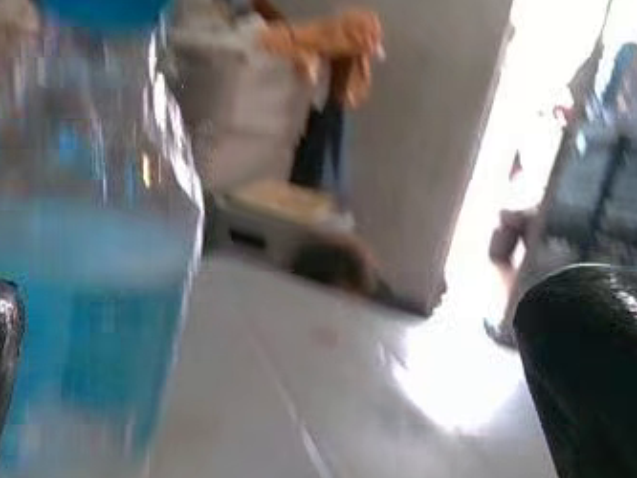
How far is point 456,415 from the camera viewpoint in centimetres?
51.3

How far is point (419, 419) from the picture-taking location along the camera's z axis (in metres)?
0.489

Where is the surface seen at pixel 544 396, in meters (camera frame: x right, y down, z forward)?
(0.027, 0.019, 0.098)

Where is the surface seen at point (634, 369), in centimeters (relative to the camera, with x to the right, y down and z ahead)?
(3.1, 1.3, 8.2)

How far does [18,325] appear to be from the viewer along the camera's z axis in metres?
0.095

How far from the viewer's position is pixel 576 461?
0.090 metres

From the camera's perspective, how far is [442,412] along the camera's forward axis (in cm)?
51.1

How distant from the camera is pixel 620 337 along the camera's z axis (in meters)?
0.085

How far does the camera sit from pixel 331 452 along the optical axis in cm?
41.4

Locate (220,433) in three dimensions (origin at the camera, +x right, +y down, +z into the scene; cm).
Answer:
(-5.2, 10.2, 40.7)

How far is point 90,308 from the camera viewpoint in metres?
0.161

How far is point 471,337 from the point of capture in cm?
70.5

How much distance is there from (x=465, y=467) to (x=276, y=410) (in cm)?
10.8
